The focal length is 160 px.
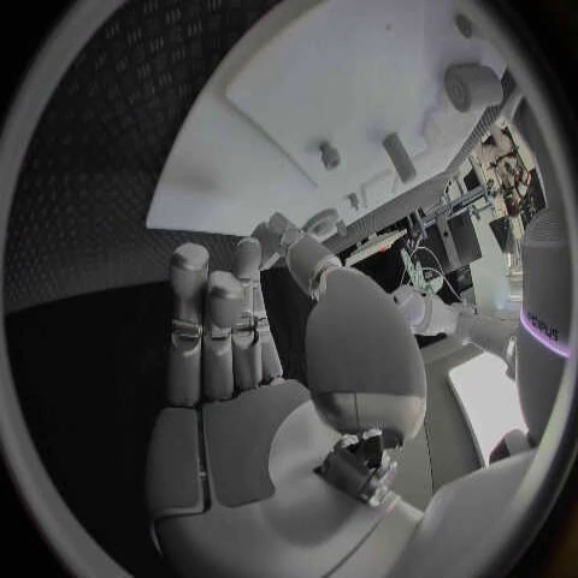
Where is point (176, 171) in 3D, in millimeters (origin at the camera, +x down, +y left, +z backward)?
(-63, 72, -83)

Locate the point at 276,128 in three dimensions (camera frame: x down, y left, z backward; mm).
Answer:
(-74, 5, -76)

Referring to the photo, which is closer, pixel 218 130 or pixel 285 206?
pixel 218 130

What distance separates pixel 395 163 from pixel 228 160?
0.139 metres

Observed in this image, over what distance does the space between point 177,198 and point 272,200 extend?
3.86 inches

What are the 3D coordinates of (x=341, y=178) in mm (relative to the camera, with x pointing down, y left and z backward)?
(-95, -61, -153)

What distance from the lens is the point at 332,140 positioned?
0.320 ft

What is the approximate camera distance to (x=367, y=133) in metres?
0.097

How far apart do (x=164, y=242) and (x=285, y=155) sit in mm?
143

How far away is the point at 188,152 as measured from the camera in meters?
0.077

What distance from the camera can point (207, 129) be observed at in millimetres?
70

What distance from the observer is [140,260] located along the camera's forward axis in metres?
0.144

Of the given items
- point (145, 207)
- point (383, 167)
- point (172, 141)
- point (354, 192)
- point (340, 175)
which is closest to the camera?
point (172, 141)

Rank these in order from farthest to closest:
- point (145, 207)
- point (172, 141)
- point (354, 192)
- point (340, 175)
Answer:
point (354, 192) > point (340, 175) > point (145, 207) > point (172, 141)

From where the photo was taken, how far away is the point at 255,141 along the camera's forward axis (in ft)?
0.304

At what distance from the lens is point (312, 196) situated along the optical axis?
194 millimetres

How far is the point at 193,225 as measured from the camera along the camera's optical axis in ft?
0.469

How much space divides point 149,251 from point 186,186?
9.3 centimetres

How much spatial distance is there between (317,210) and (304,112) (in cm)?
17.1

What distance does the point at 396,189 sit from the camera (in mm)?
247

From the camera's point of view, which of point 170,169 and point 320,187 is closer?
point 170,169

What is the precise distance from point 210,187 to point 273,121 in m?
0.068
